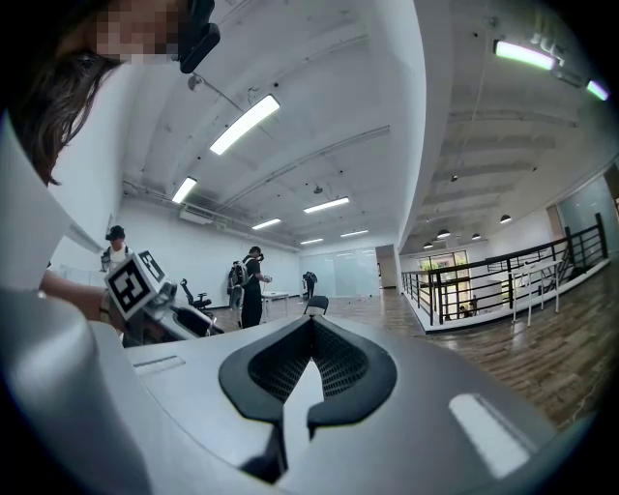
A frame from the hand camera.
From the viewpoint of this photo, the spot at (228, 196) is three hundred ninety-four centimetres away.
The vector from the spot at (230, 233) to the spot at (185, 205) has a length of two hundred ten centimetres.
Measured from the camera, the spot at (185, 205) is three hundred sixty-six centimetres away.
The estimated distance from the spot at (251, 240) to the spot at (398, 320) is six hundred centimetres.
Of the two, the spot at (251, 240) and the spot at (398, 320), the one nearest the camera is the spot at (398, 320).
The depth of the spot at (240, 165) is two hundred eighty-three centimetres.
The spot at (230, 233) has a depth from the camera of five hundred fifty centimetres.
